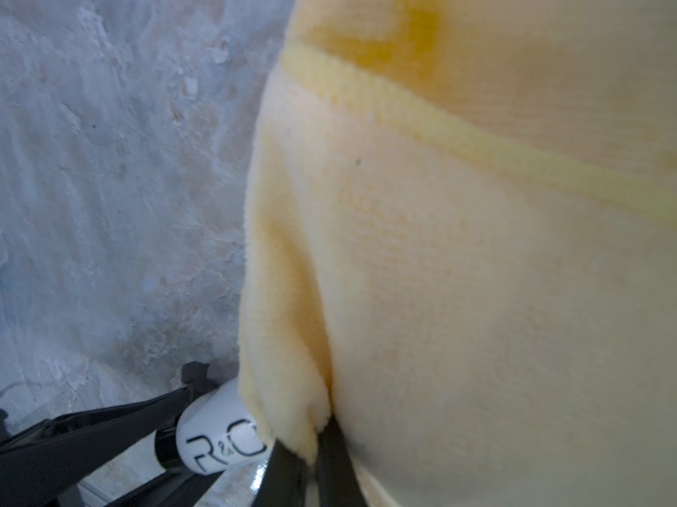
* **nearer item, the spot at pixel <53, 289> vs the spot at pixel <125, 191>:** The spot at pixel <125, 191>.
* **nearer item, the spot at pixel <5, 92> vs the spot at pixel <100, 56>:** The spot at pixel <100, 56>.
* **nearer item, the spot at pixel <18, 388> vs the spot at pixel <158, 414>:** The spot at pixel <158, 414>.
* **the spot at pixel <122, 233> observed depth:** 5.4 inches.
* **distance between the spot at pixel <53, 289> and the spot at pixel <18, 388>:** 6.4 inches.
